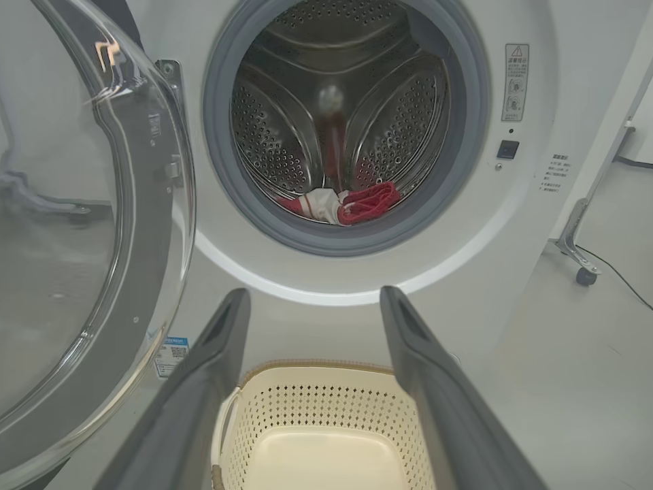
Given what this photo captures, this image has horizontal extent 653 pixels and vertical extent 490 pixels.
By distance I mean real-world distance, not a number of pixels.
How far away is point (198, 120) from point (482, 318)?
470 mm

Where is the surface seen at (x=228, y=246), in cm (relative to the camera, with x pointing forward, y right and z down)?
(43.0, -12.8, 0.2)

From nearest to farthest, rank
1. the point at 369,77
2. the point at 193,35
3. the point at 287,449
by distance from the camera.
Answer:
the point at 193,35, the point at 287,449, the point at 369,77

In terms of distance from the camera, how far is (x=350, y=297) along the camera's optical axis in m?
0.47

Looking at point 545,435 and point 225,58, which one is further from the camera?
point 545,435

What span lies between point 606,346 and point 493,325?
64.9cm

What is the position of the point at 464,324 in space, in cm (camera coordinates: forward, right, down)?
(51.5, 21.2, 12.3)

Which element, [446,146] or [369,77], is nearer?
[446,146]

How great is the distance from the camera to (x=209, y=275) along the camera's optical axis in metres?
0.45

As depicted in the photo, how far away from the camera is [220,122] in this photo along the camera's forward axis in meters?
0.36

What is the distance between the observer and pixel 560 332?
0.89 meters

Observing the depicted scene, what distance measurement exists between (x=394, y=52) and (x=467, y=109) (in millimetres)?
294

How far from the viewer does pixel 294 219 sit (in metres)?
0.45

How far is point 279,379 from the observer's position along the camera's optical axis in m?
0.49

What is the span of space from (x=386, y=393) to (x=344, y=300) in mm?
152

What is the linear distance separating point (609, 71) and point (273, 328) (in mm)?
492

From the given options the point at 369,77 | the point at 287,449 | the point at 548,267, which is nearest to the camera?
the point at 287,449

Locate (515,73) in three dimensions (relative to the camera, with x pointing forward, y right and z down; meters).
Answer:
(0.361, 0.199, -0.180)

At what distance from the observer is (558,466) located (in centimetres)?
57.0

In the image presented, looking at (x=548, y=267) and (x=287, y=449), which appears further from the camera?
(x=548, y=267)

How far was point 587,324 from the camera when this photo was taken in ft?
3.16

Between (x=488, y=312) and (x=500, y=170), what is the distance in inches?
8.36

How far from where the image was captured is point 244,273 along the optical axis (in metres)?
0.45
